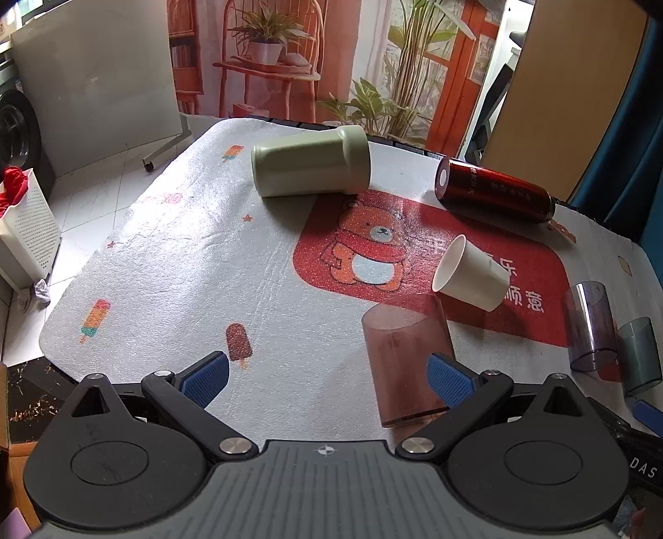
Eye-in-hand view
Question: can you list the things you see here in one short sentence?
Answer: there are several cups, a dark red bottle, a table cover with a bear on it, a white basket and a gripper.

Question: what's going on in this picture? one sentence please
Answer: a robot gripper is facing a covered table where some cups and a red bottle are lying on their sides.

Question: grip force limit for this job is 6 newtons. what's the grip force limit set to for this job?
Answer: 6 newtons

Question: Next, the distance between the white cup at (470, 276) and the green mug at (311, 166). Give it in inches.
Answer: roughly 8.2in

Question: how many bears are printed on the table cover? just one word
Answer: one

